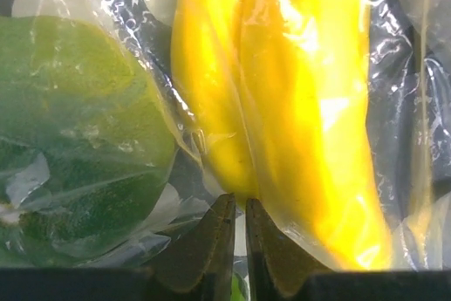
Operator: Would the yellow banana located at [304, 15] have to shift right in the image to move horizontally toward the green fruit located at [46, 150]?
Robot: no
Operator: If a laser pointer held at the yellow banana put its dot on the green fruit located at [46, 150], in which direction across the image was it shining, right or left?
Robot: left
